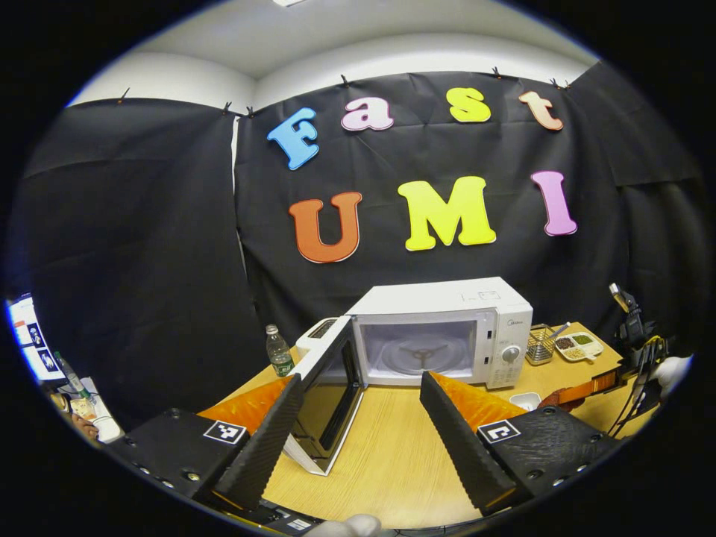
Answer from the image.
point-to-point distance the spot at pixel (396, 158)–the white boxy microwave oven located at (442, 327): 0.713 m
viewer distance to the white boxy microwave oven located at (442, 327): 0.650 m
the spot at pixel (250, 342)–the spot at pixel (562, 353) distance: 1.139 m
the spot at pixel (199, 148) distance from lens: 0.758 m
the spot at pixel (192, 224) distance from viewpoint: 0.770 m
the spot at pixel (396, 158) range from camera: 0.826 m
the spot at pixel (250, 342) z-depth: 0.920 m
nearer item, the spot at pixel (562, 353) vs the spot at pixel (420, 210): the spot at pixel (562, 353)
